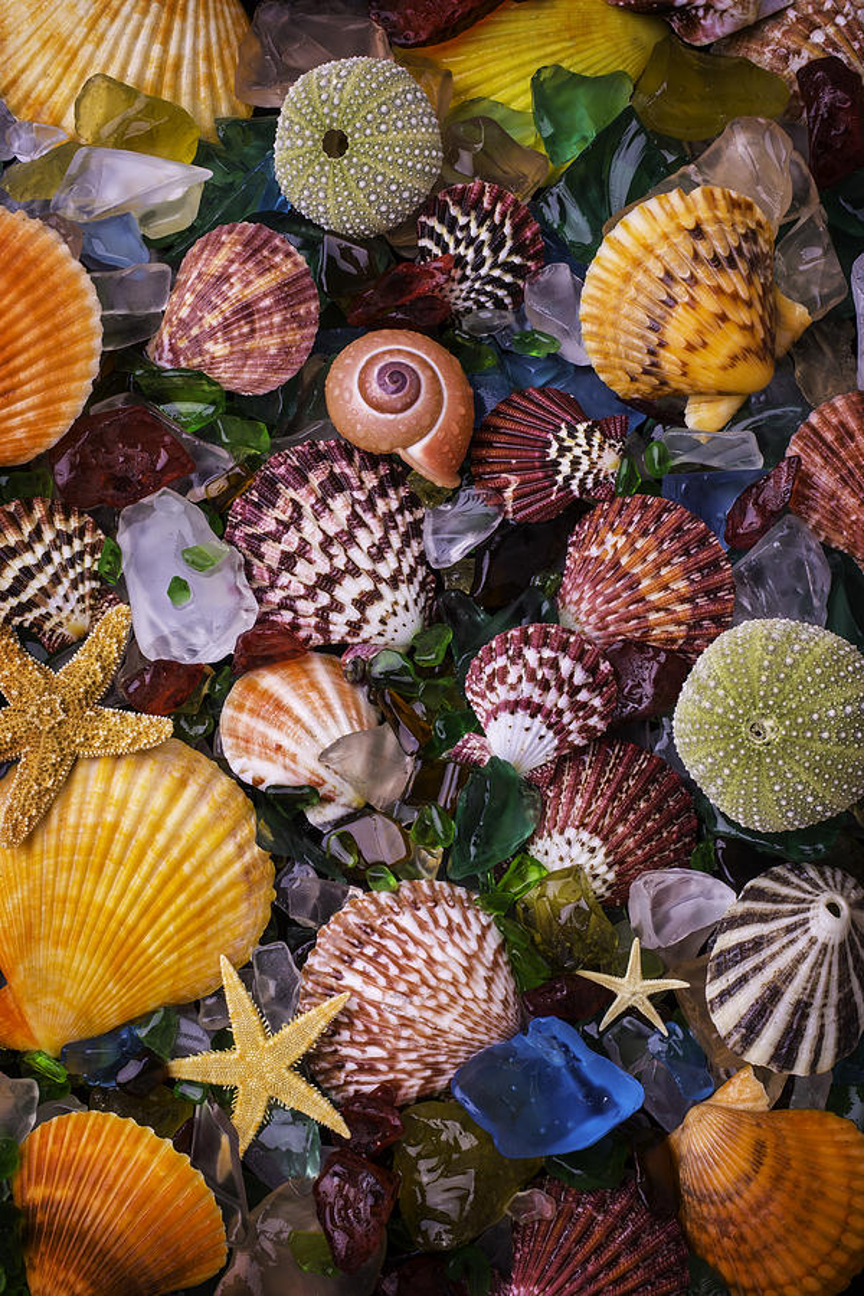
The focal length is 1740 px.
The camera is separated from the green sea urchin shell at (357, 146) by 0.363 m.
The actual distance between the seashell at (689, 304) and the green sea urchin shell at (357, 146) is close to 0.077 m.
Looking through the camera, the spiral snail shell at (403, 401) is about 0.360 m away.
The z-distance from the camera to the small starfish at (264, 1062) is 0.348 m.
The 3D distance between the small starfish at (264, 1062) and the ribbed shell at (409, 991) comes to 0.034 m.
